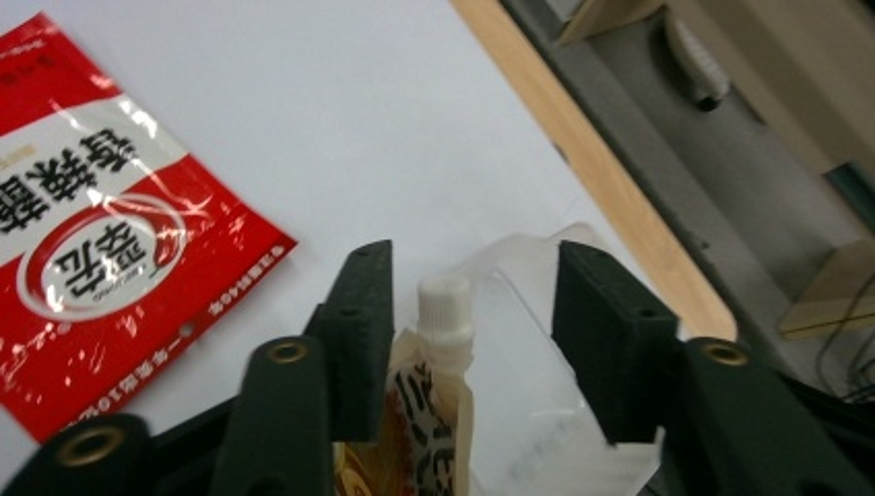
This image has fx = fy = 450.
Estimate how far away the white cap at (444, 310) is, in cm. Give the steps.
Actual span ≈ 3.1 cm
Opposite edges: (444, 275), (444, 373)
Apparent span = 373 − 275 = 98 px
Distance from the camera = focal length × actual span ÷ apparent span = 450 × 3.1 ÷ 98 = 14.2 cm
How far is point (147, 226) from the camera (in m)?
0.267
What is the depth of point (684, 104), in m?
1.616
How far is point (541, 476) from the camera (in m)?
0.291
